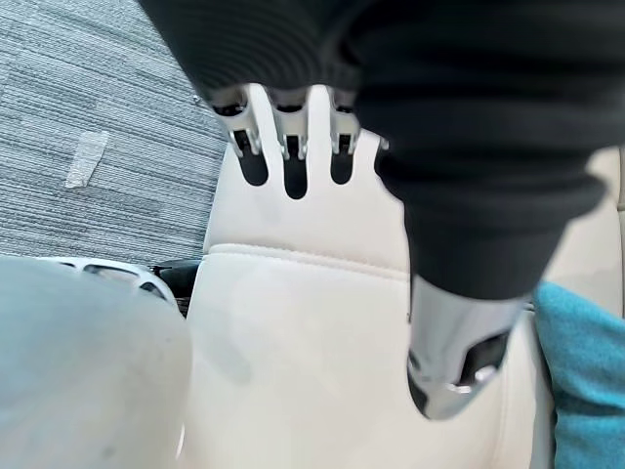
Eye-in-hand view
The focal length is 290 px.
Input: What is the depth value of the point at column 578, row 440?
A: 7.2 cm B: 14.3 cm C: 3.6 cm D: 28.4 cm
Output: D
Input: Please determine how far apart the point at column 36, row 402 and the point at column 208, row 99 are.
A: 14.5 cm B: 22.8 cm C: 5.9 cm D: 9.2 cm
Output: A
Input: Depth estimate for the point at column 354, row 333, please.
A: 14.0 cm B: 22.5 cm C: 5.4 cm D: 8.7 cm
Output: B
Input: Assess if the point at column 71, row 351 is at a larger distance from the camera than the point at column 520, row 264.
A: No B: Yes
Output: B
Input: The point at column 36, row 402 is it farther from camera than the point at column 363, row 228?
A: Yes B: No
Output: B
